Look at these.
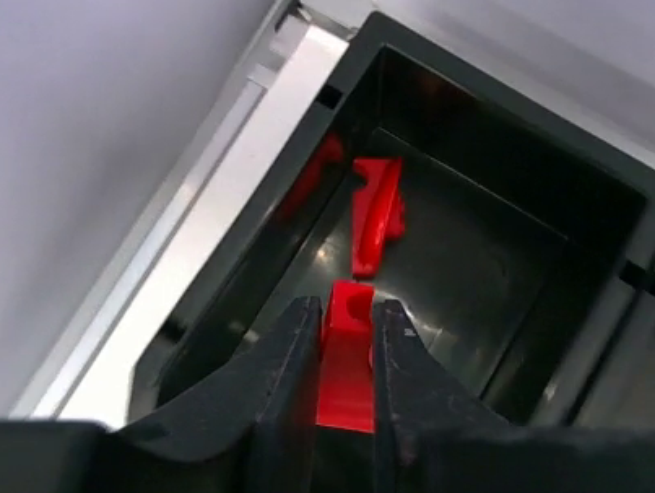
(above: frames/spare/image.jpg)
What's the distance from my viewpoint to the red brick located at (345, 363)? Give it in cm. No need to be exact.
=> approximately 14 centimetres
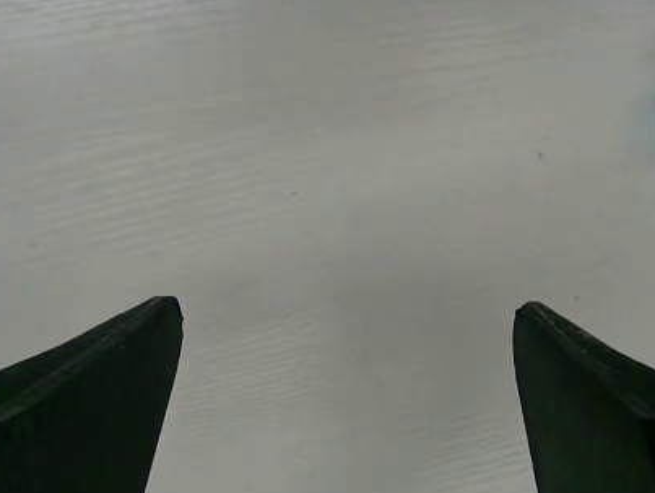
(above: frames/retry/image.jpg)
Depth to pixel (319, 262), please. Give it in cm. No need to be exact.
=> approximately 27 centimetres
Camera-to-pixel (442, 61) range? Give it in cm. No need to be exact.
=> approximately 25 centimetres
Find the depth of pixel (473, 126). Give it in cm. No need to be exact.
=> approximately 26 centimetres
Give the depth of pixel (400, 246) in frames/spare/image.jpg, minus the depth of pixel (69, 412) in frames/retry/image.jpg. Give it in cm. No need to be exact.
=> 18 centimetres
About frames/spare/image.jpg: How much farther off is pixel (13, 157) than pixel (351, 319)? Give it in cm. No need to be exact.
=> approximately 8 centimetres
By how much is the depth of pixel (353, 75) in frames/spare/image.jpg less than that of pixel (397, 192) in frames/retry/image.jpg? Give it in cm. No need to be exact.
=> 6 centimetres
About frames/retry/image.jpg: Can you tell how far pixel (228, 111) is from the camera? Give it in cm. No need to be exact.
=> approximately 25 centimetres
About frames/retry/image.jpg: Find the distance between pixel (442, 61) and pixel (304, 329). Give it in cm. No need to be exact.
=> approximately 13 centimetres
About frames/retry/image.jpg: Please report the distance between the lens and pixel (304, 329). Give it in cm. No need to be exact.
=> approximately 27 centimetres
